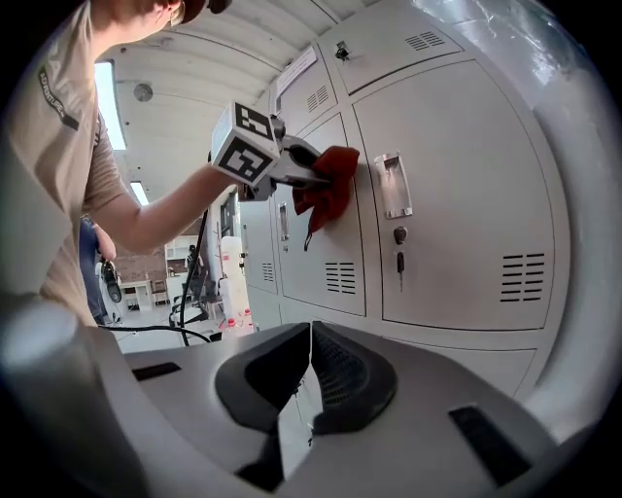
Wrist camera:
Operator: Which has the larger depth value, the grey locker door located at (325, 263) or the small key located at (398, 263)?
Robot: The grey locker door
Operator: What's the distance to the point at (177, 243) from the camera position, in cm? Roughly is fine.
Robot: 313 cm
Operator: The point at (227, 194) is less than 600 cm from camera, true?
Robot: Yep
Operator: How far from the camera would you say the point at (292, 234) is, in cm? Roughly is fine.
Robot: 38 cm
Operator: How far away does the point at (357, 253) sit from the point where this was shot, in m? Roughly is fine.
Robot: 0.25 m
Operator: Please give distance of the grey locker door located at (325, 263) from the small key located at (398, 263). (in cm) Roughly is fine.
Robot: 16 cm
